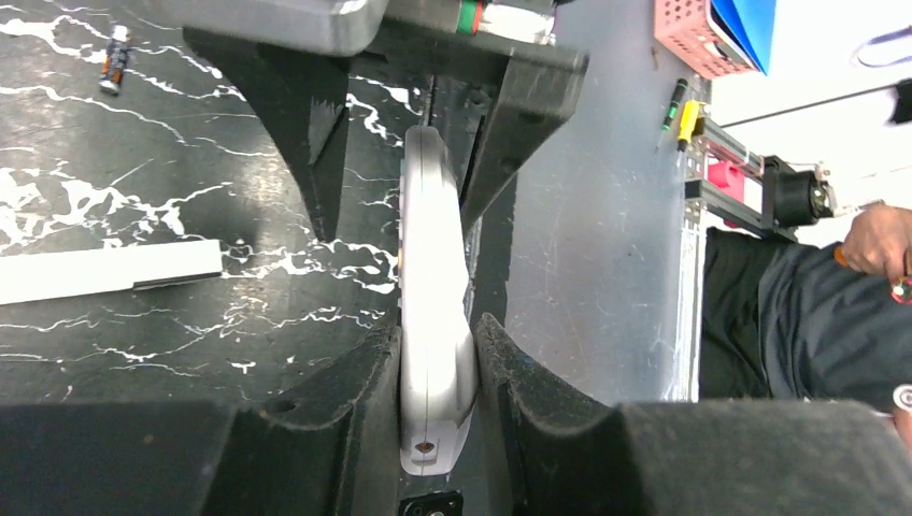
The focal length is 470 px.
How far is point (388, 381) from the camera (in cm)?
9.7
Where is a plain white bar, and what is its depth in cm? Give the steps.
Position in the image: (108, 271)
Endpoints: (107, 248), (112, 291)
Size in pixels = sqrt((112 - 107)^2 + (291 - 248)^2) = 43 px
Physical size ≈ 2.5 cm
Distance = focal length * physical size / size in pixels = 470 * 2.5 / 43 = 27.3 cm
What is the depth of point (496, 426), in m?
0.084
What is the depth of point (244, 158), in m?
0.345
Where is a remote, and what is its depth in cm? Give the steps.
Position in the image: (436, 312)
Endpoints: (400, 301), (464, 301)
Size in pixels = 464 - 400 = 64 px
Physical size ≈ 1.8 cm
Distance = focal length * physical size / size in pixels = 470 * 1.8 / 64 = 13.2 cm
